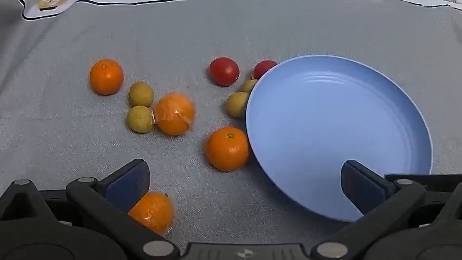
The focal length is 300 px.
A gripper closing on the orange fruit @ x=227, y=145 needs an opening of about 38 mm.
Of the blue plate and the orange fruit @ x=227, y=145, the lower depth value goes to the orange fruit.
The estimated depth of the smaller yellow fruit @ x=236, y=104 from the camera is 297 mm.
The segment joining the smaller yellow fruit @ x=236, y=104 and the orange fruit @ x=227, y=145 has a length of 58 mm.
